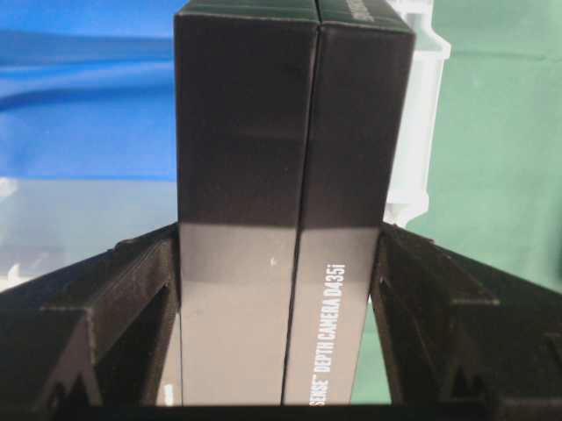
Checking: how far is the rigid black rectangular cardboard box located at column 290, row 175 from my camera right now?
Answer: In this image, the depth of the rigid black rectangular cardboard box located at column 290, row 175 is roughly 13.6 centimetres.
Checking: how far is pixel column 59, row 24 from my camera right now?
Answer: In this image, the depth of pixel column 59, row 24 is roughly 38.2 centimetres.
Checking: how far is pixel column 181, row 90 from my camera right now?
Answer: In this image, the depth of pixel column 181, row 90 is roughly 12.5 centimetres.
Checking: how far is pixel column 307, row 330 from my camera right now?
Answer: In this image, the depth of pixel column 307, row 330 is roughly 15.8 centimetres.
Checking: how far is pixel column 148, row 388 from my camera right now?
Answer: In this image, the depth of pixel column 148, row 388 is roughly 12.1 centimetres.
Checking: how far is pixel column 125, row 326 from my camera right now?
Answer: In this image, the depth of pixel column 125, row 326 is roughly 10.5 centimetres.
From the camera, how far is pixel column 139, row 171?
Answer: Pixel column 139, row 171 appears at a camera distance of 41.6 centimetres.
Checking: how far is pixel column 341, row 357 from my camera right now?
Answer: The z-distance from the camera to pixel column 341, row 357 is 16.3 centimetres.
